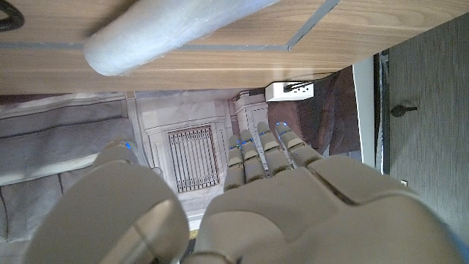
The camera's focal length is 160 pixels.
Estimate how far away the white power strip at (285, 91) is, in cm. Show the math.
True span ≈ 15.3 cm
Edge pixels: (265, 92), (312, 90)
Apparent span = √((312 − 265)² + (92 − 90)²) = 47 px
Distance from the camera = focal length × true span ÷ apparent span = 160 × 15.3 ÷ 47 = 52.1 cm
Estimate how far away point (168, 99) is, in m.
0.52
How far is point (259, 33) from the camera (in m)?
0.24
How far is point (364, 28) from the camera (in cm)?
25.4
